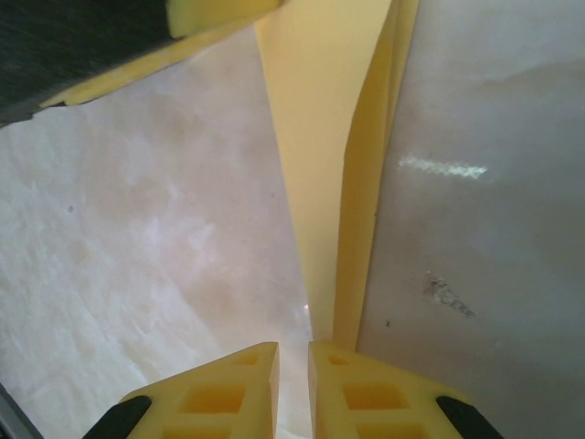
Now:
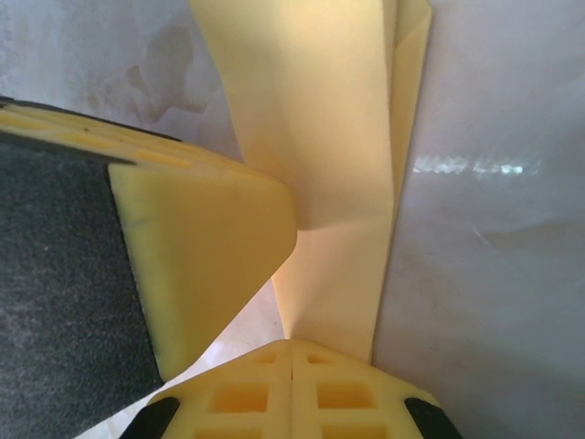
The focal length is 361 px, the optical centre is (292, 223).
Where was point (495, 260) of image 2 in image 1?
[488, 105]
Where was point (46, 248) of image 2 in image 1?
out of view
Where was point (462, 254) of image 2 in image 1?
[460, 103]
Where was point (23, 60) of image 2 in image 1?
out of view
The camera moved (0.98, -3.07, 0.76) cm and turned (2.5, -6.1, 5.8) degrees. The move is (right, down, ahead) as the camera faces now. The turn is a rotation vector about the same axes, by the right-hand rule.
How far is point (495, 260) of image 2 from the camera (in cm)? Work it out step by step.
In image 1: (488, 105)
Lens distortion: small
Corrected for the turn = (488, 105) rotated by (-2.5, 6.1, -5.8) degrees = (524, 93)
Parallax in y = 93 − 260 = -167 px
Pixels from centre = 93 − 223 = -130 px
Depth = (focal length × move down − pixels from centre × move ahead) / parallax = (361 × (-3.07) − (-130) × 0.76) / (-167) = (-1108.27 − (-98.8)) / (-167) = -1009.47 / (-167) = 6.0 cm
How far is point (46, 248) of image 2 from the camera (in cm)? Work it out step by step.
In image 1: out of view, so can't triangulate
Estimated depth ≈ 4.6 cm
